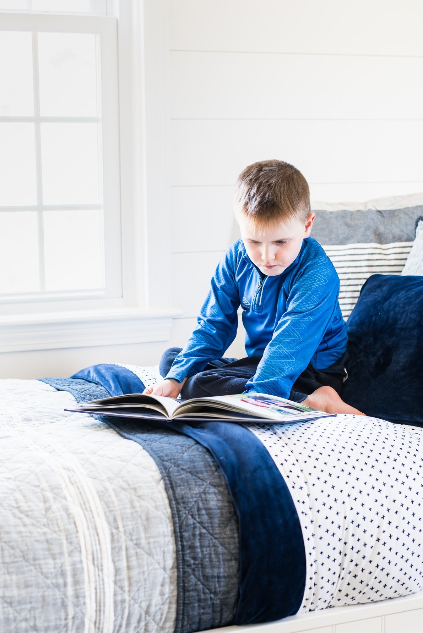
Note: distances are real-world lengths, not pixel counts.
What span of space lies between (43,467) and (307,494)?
405 mm

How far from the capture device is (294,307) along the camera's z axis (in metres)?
1.50

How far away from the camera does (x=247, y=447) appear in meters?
1.07

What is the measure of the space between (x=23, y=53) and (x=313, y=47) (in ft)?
3.02

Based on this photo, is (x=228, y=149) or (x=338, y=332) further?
(x=228, y=149)

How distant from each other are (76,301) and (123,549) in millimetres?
1320

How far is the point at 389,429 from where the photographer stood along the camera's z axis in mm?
1254

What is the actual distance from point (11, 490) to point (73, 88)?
1.53 metres

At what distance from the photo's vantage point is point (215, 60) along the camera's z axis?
7.02ft

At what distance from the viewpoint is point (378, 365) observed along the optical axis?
152 centimetres

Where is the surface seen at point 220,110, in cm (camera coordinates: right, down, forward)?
(3, -66, 216)

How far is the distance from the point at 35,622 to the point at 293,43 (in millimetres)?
1913

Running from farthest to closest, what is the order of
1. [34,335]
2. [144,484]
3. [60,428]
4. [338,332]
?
1. [34,335]
2. [338,332]
3. [60,428]
4. [144,484]

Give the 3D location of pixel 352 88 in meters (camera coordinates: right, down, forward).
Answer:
(0.47, -0.76, 2.28)

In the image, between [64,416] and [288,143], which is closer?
[64,416]

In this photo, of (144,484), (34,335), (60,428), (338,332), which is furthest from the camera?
(34,335)

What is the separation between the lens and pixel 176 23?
2.09 m

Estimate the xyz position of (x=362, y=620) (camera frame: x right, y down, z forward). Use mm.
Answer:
(241, 487, 1078)

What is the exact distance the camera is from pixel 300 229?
1514 millimetres

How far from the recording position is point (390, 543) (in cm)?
106

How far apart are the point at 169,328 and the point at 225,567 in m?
1.25

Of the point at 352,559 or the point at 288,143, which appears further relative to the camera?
the point at 288,143

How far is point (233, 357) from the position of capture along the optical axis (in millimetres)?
2325
